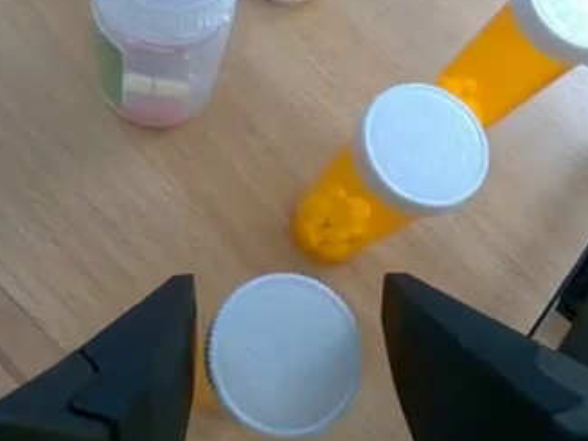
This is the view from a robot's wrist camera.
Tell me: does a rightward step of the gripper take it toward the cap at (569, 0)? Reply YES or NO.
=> YES.
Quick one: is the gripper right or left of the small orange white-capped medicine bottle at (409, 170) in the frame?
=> Left.
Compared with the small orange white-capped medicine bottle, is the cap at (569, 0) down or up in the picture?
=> Up.
